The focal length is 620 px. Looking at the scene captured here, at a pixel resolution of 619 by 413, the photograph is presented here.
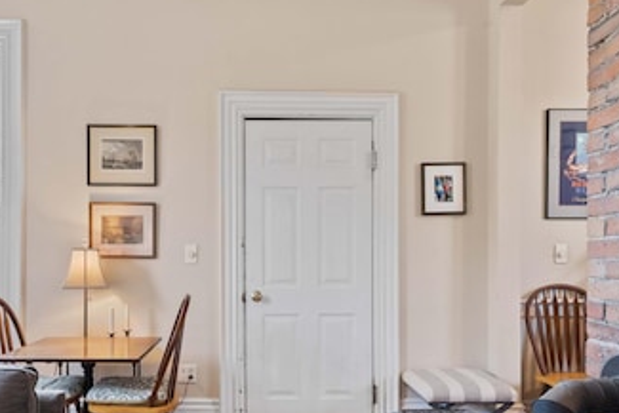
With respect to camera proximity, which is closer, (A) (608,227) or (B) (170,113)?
(A) (608,227)

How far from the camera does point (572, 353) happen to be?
3709mm

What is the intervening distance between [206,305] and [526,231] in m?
2.01

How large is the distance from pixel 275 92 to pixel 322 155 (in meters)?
0.47

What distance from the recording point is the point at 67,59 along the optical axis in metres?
3.71

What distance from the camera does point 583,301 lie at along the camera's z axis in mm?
3796

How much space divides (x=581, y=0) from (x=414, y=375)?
2.52m

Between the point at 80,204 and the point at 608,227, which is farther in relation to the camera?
the point at 80,204

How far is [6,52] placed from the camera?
3661mm

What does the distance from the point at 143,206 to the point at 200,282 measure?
574mm

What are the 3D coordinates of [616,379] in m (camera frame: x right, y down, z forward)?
(0.88, 0.50, 1.81)

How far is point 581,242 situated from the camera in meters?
3.91

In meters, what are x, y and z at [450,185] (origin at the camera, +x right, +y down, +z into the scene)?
(0.85, -0.12, 3.86)

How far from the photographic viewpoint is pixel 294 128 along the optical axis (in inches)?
149

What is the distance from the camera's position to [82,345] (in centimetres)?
318

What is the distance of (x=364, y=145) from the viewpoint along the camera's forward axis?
12.5ft

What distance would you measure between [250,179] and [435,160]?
3.73 feet

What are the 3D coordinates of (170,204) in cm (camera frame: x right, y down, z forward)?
(-85, -1, 370)

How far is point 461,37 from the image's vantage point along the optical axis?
3948 millimetres

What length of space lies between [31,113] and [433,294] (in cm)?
268

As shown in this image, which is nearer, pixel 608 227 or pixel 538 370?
pixel 608 227
